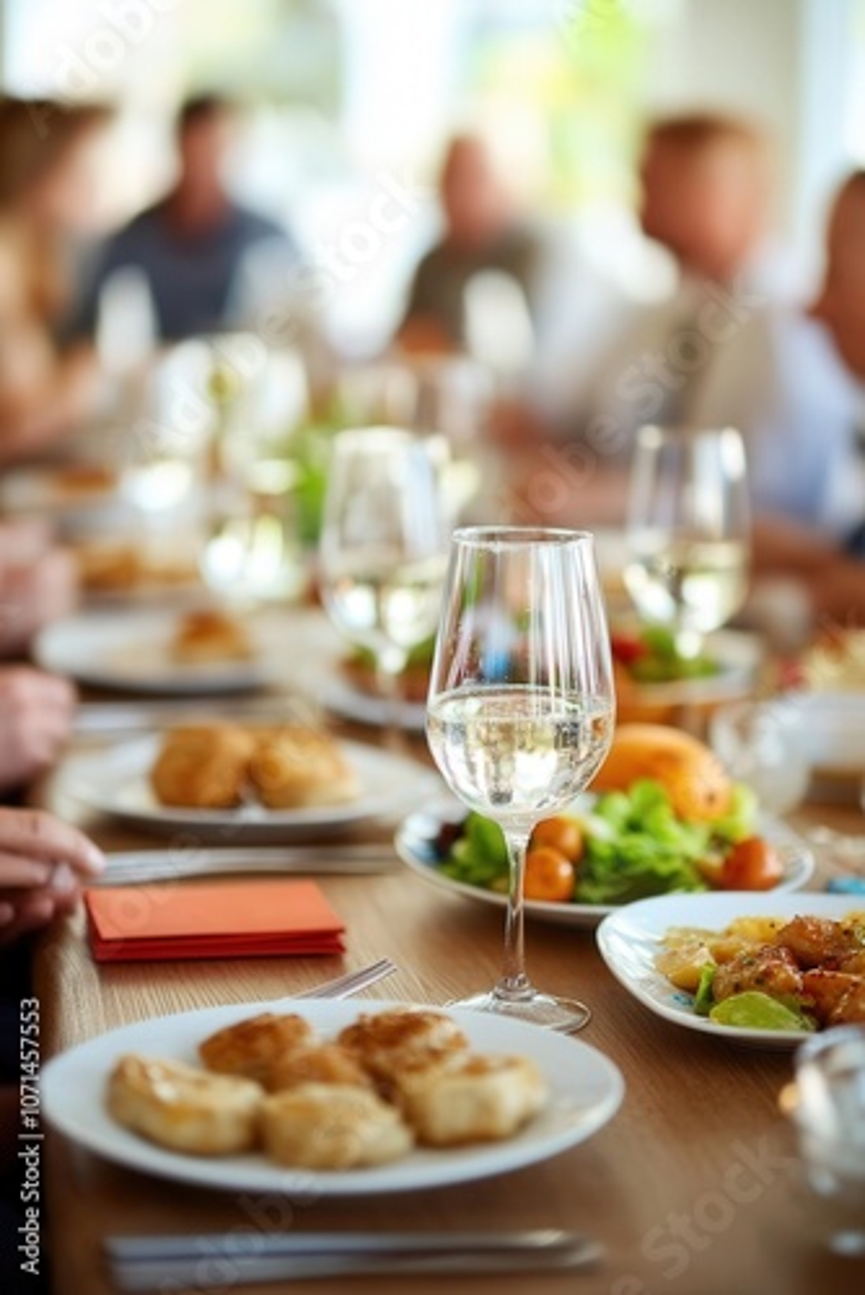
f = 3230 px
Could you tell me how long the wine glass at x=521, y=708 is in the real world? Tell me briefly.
Roughly 0.23 meters at its longest.
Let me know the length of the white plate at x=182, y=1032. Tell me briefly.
It's 0.24 meters long.
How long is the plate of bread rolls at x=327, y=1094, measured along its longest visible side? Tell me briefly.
I'd say 0.24 meters.
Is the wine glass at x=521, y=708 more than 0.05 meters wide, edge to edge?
Yes.
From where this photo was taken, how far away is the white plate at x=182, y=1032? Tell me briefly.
About 1.44 meters from the camera.
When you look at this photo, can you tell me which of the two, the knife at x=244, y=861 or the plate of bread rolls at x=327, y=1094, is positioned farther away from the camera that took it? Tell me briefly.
The knife is deeper.
